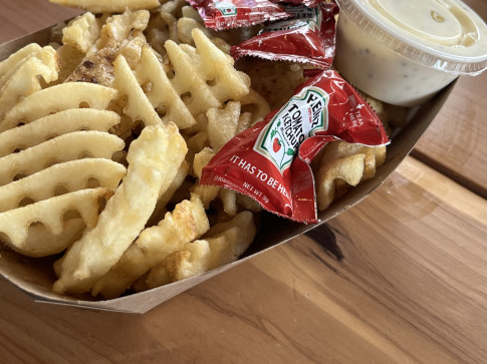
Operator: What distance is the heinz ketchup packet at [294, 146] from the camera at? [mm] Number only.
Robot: 245
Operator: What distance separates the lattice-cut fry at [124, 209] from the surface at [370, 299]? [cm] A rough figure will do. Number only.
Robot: 9
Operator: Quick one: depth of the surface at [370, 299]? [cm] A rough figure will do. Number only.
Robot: 25
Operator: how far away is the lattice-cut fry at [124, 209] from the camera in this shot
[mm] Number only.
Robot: 208
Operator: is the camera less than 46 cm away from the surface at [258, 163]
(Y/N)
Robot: Y
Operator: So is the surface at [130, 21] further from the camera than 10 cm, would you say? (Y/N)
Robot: Y
